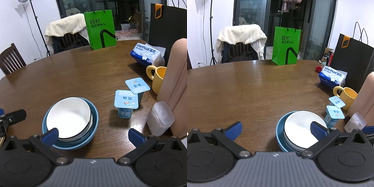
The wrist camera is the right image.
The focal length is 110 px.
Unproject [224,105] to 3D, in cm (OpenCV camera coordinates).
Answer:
(-22.0, 4.7, 37.4)

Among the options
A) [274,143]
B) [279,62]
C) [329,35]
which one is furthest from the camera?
[329,35]

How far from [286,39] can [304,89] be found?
0.364 metres

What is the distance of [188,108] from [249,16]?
6.398 feet

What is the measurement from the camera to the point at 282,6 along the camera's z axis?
232.0 centimetres

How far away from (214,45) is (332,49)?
2702mm

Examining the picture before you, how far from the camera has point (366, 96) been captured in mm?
291

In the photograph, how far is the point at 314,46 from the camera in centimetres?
249.1

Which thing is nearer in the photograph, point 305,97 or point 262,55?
point 305,97

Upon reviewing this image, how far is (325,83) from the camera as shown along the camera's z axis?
57.7 centimetres

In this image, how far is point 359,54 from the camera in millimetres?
423

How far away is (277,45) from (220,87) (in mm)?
452

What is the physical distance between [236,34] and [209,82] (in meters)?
0.964

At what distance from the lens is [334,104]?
1.206ft

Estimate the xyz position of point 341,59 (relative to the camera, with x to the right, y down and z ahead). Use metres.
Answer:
(0.357, -0.200, 0.538)

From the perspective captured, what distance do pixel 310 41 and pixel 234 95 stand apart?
247.6cm

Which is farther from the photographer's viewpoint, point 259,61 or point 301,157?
point 259,61

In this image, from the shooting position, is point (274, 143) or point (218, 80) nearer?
point (274, 143)

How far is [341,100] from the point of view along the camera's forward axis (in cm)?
39.0

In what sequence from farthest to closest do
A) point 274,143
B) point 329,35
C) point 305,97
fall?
point 329,35 → point 305,97 → point 274,143

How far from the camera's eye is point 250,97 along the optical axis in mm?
435

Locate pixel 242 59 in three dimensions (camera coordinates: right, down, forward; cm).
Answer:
(-49.2, -43.6, 127.0)

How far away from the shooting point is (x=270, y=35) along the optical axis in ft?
10.868
